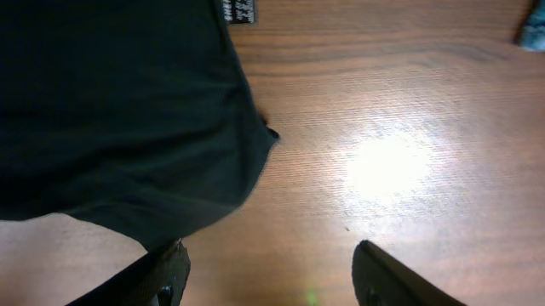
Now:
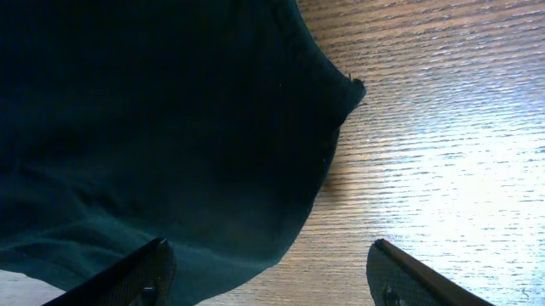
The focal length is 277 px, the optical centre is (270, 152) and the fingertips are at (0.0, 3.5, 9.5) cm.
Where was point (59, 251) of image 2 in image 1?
[115, 208]
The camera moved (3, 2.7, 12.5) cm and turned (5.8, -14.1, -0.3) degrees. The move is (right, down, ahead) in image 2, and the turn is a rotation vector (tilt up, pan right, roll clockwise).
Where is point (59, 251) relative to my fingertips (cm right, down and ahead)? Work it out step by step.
Same point in image 1: (115, 208)
Lens distortion: small
With the camera's turn undone = (115, 208) rotated by (-5.8, 14.1, 0.3) degrees = (192, 230)
Disparity in x = 192 - 59 = 133 px
Pixels from centre = 192 - 270 = -78 px
Depth = (focal length · move right - pixels from centre · move ahead) / disparity = (277 · 3 - (-78) · 12.5) / 133 = (831 - (-975)) / 133 = 1806 / 133 = 13.6 cm
Right of the camera = (x - centre x) · depth / focal length = (59 - 270) · 13.6 / 277 = -10.4 cm
Down from the camera = (y - centre y) · depth / focal length = (251 - 152) · 13.6 / 277 = 4.9 cm
Offset = (right, down, depth) - fingertips = (-10.4, 4.9, 13.6) - (0.0, 3.5, 9.5) = (-10.4, 1.4, 4.1) cm
Between the fingers? no
